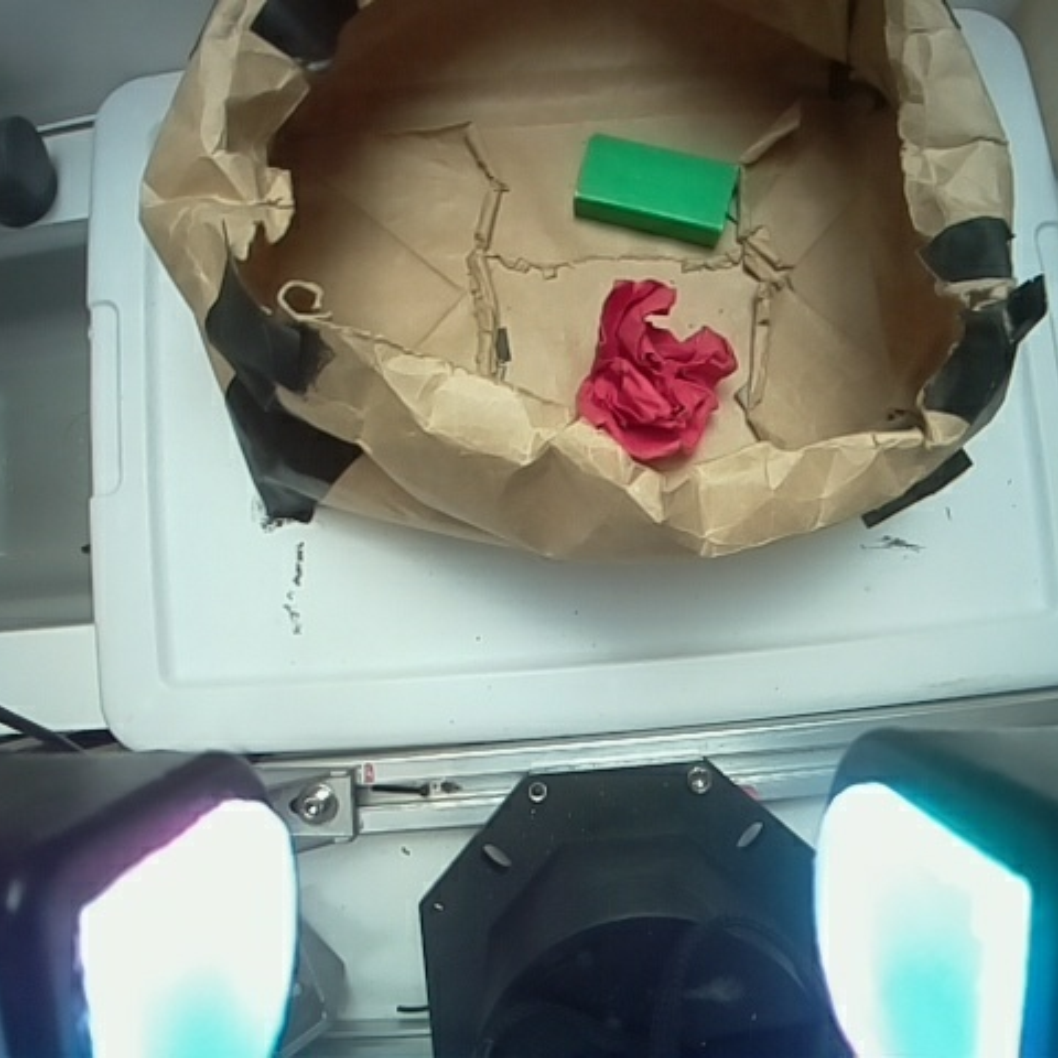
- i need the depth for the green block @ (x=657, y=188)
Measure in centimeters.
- 28.4 cm
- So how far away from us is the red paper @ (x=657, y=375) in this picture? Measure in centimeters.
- 26.8 cm
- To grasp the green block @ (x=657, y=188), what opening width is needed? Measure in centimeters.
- 3.4 cm
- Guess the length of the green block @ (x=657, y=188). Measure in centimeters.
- 6.2 cm
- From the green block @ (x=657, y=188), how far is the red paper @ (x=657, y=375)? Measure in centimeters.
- 8.1 cm
